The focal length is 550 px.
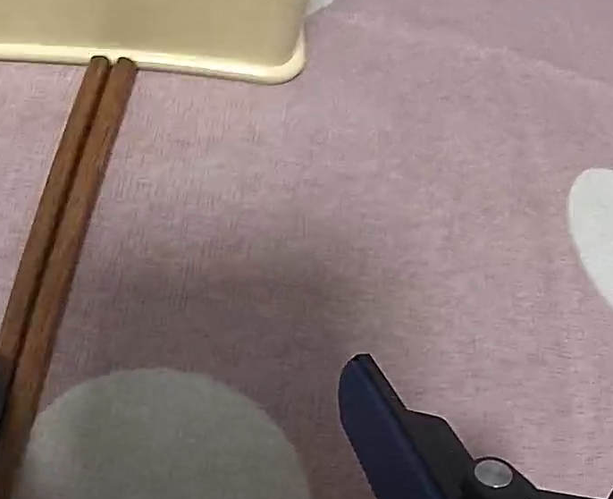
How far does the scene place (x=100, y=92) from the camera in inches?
6.31

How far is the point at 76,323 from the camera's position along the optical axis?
0.128m

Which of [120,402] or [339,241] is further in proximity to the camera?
[339,241]

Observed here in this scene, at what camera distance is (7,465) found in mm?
106

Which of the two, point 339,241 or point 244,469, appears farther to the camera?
point 339,241

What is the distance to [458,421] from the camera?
0.139 m

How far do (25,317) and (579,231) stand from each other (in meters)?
0.180

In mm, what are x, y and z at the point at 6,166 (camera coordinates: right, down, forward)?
(-88, -24, 144)

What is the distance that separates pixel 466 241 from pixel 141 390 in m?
0.105

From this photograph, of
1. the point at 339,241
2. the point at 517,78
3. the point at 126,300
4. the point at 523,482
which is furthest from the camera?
the point at 517,78

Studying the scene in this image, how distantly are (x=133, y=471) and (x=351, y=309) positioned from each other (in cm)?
6.9

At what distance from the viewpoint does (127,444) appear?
0.117m

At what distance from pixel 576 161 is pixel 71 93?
0.190 metres

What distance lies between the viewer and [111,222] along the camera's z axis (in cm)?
14.4

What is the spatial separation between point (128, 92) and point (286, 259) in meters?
0.075

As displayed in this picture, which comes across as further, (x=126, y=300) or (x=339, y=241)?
(x=339, y=241)

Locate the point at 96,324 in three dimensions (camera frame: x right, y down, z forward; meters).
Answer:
(-0.051, 0.019, 0.129)

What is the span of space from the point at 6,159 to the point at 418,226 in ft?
0.414

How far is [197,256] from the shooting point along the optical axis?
144 millimetres

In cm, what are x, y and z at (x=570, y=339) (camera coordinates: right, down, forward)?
(8.6, 2.9, 16.0)

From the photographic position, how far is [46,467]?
0.359 ft

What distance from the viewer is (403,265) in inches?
6.22

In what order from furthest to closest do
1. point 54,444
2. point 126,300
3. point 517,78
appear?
point 517,78
point 126,300
point 54,444
